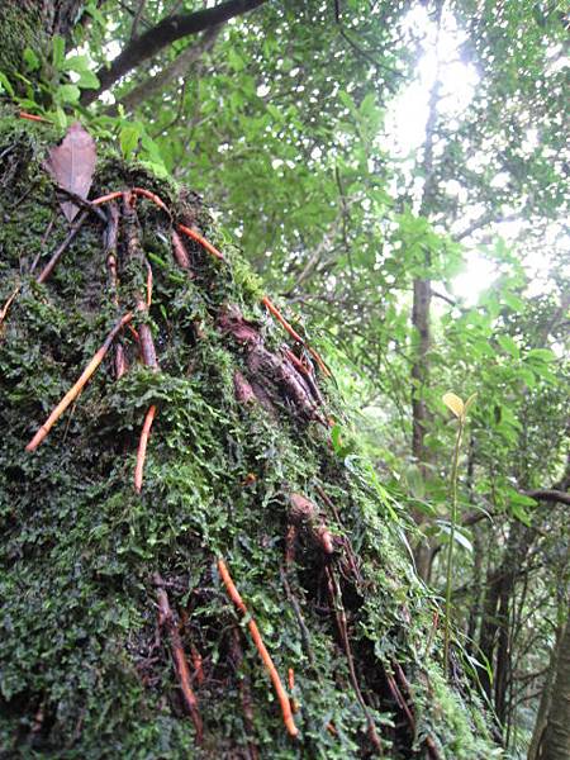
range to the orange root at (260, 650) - 534 mm
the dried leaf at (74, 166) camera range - 811 mm
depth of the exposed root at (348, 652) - 571 mm
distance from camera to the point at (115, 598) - 531 mm
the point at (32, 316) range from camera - 694 mm
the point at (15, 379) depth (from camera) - 652 mm
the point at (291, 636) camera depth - 558 mm
